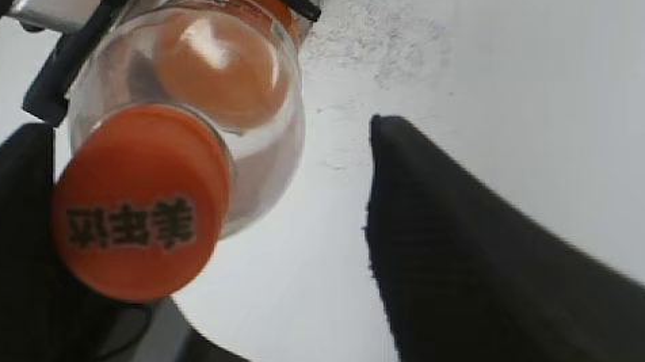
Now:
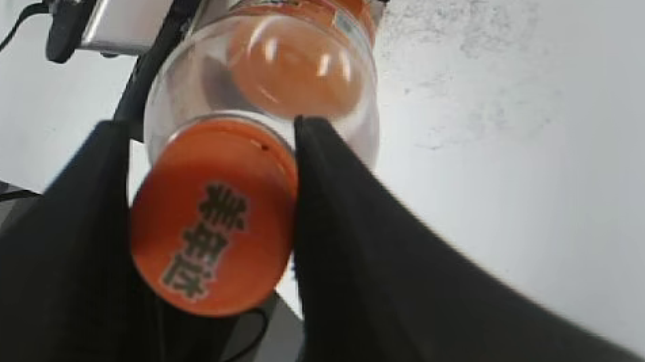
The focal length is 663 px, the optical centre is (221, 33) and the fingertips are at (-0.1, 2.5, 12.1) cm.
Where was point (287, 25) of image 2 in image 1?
[229, 24]
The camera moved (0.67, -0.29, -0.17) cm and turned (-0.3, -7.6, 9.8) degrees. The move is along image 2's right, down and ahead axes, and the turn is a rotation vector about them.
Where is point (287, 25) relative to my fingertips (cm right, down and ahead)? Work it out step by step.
In image 1: (229, 24)
Lens distortion: small
Without the rotation = (229, 24) rotated by (0.3, 7.6, -9.8) degrees = (315, 12)
Shift in x = 315 - 287 = 28 px
Pixels from centre = 315 - 221 = 94 px
Depth = (focal length * move right - pixels from centre * move ahead) / shift = (663 * 0.67 - 94 * (-0.17)) / 28 = (444.21 - (-15.98)) / 28 = 460.19 / 28 = 16.4 cm
Right of the camera = (x - centre x) * depth / focal length = (287 - 221) * 16.4 / 663 = 1.6 cm
Down from the camera = (y - centre y) * depth / focal length = (25 - 33) * 16.4 / 663 = -0.2 cm
From the fingertips = (right, down, depth) - fingertips = (1.6, -0.2, 16.4) - (-0.1, 2.5, 12.1) = (1.7, -2.7, 4.3) cm
Between the fingers? no
